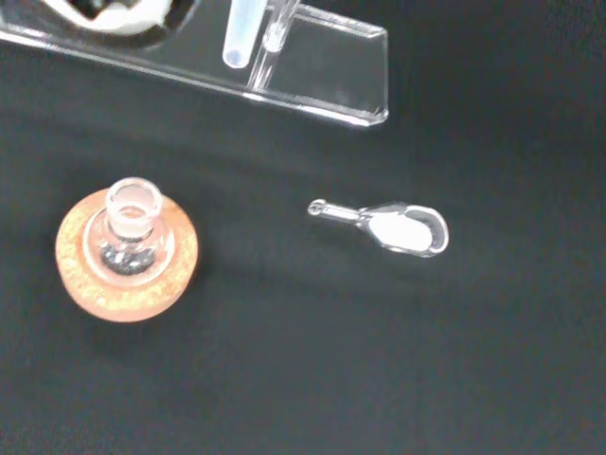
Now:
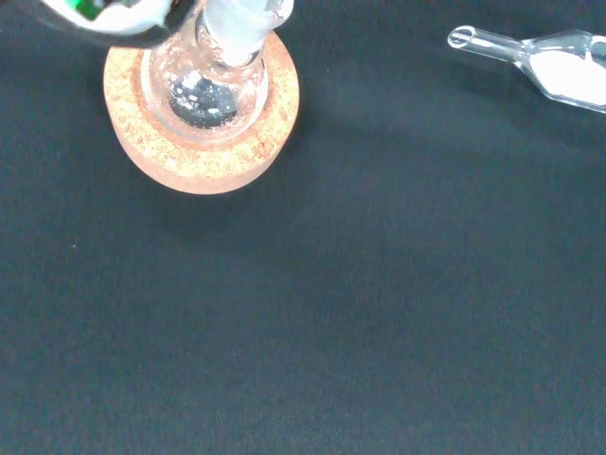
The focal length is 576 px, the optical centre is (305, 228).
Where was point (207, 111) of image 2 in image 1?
[130, 264]
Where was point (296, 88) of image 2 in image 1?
[195, 246]
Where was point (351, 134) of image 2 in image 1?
[239, 275]
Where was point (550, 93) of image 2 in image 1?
[383, 243]
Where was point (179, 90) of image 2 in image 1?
[108, 252]
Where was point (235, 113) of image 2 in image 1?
[150, 264]
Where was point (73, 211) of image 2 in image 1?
[27, 338]
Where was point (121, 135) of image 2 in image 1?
[66, 282]
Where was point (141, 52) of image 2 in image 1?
[84, 225]
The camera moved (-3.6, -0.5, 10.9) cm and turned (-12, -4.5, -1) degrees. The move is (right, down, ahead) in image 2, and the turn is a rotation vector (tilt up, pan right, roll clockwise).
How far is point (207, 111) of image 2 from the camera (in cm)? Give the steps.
Same point in image 1: (130, 264)
Lens distortion: small
Corrected for the turn = (130, 264) rotated by (12, 4.5, 1) degrees = (178, 140)
Shift in x = 178 - 207 = -29 px
Pixels from centre = 178 - 305 = -127 px
Depth = (focal length * move right - pixels from centre * move ahead) / shift = (576 * (-3.6) - (-127) * 10.9) / (-29) = (-2073.6 - (-1384.3)) / (-29) = -689.3 / (-29) = 23.8 cm
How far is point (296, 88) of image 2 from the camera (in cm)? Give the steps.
Same point in image 1: (195, 246)
Lens distortion: small
Corrected for the turn = (195, 246) rotated by (12, 4.5, 1) degrees = (241, 123)
Shift in x = 241 - 296 = -55 px
Pixels from centre = 241 - 305 = -64 px
Depth = (focal length * move right - pixels from centre * move ahead) / shift = (576 * (-3.6) - (-64) * 10.9) / (-55) = (-2073.6 - (-697.6)) / (-55) = -1376 / (-55) = 25.0 cm
